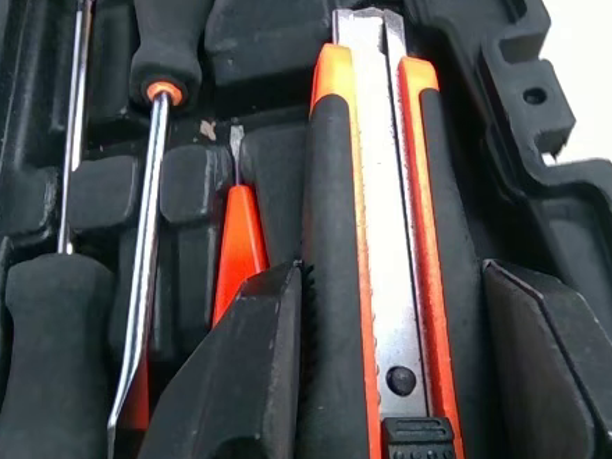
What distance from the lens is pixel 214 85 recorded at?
5.71 inches

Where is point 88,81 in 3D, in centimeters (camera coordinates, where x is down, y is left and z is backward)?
(-4.0, 5.8, -15.5)

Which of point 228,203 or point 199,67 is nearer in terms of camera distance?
point 228,203

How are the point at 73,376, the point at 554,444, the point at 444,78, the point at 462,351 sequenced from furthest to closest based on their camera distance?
the point at 444,78, the point at 73,376, the point at 462,351, the point at 554,444

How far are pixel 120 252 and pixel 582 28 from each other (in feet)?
0.45

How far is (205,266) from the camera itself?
0.12 m

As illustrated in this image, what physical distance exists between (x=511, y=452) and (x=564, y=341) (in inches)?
0.88

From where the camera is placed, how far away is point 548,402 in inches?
2.45

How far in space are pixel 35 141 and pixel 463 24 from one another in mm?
110

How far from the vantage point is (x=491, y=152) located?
0.12m

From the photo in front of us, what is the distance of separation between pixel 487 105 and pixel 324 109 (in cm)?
3.9

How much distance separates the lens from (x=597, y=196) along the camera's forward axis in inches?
3.86

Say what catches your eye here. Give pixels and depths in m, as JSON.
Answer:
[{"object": "utility knife", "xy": [379, 266], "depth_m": 0.094}, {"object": "short orange-red screwdriver", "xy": [238, 242], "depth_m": 0.119}]

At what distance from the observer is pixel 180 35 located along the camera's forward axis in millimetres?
150

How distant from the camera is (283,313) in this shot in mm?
76

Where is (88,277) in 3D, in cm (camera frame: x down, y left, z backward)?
(1.0, 4.6, -12.1)

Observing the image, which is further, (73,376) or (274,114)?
(274,114)

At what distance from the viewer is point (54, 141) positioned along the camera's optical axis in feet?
0.49
